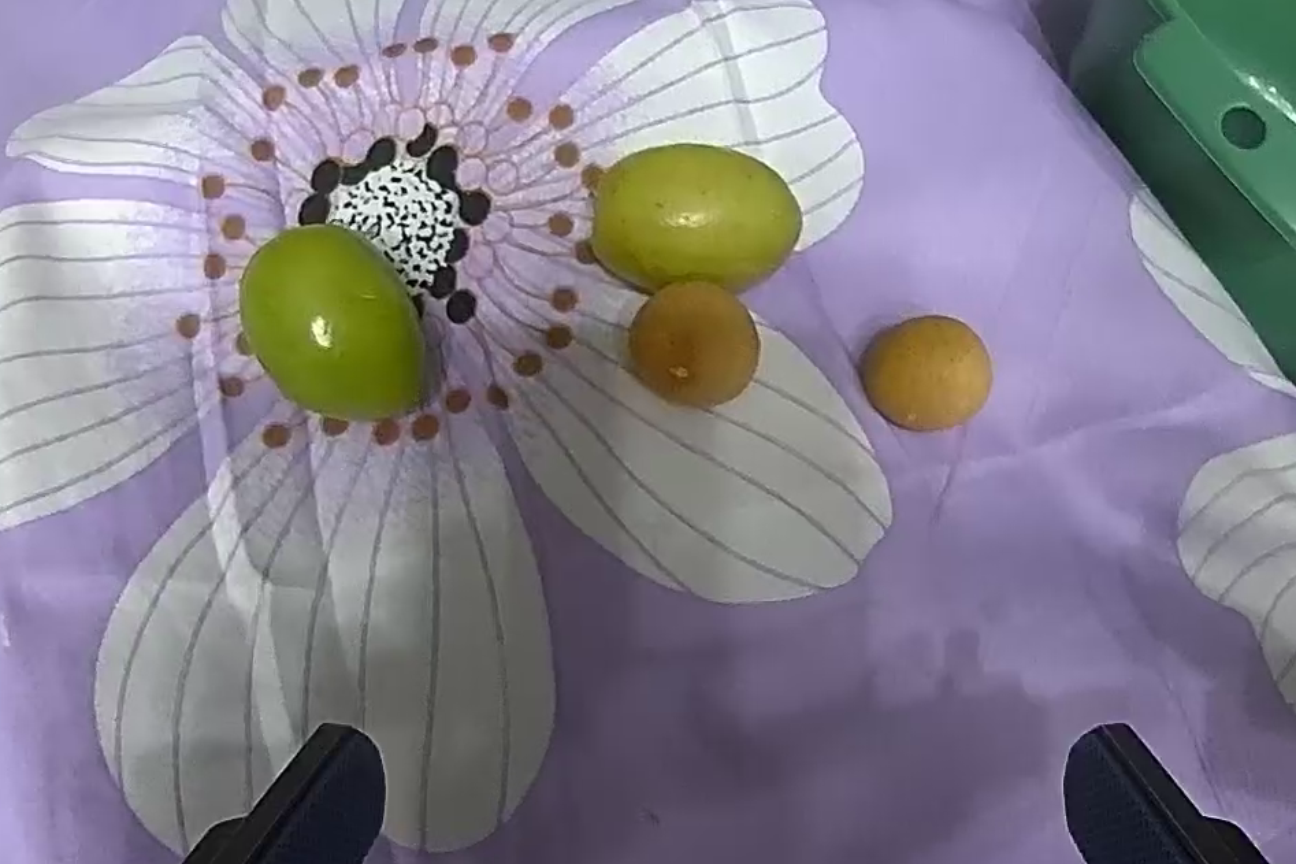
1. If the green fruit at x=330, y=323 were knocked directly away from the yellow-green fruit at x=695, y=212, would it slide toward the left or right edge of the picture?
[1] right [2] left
[2]
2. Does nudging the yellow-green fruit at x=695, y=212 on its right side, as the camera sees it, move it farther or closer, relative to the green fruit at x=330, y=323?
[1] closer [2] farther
[1]
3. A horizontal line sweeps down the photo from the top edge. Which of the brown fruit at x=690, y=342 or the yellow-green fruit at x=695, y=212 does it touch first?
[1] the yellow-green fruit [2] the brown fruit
[1]
